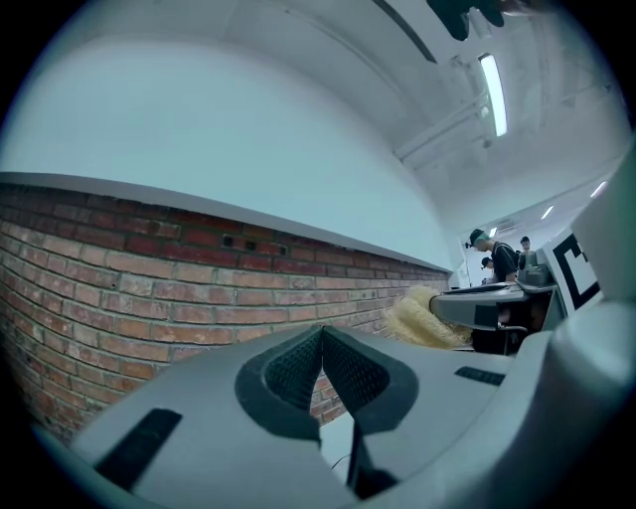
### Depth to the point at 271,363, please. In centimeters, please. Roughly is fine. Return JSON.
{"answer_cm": 6}

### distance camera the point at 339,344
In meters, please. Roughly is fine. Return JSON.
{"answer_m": 0.09}

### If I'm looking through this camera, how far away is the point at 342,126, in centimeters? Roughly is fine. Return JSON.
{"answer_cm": 89}

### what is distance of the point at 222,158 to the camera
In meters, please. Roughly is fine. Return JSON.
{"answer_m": 0.35}

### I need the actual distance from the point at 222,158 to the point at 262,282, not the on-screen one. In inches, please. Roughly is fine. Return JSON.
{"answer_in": 16}

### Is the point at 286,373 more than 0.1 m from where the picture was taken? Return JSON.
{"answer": false}

